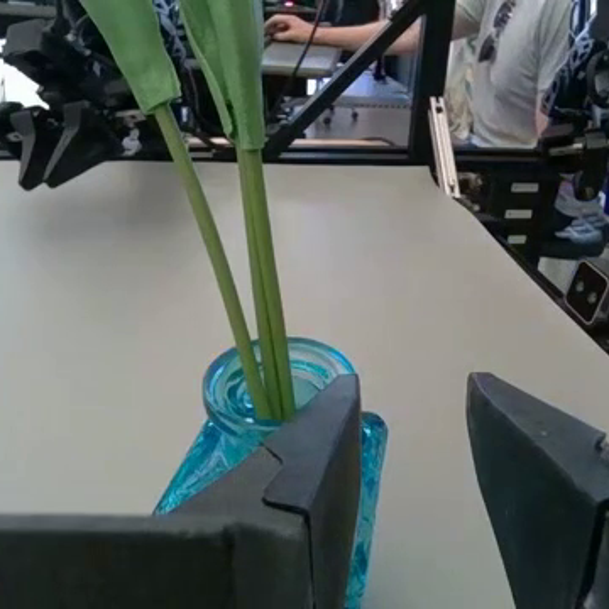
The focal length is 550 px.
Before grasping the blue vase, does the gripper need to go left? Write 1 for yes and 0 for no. 1
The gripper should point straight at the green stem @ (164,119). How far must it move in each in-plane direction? 6.6cm left, 5.3cm up.
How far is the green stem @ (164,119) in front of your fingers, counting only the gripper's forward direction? 6.7cm.
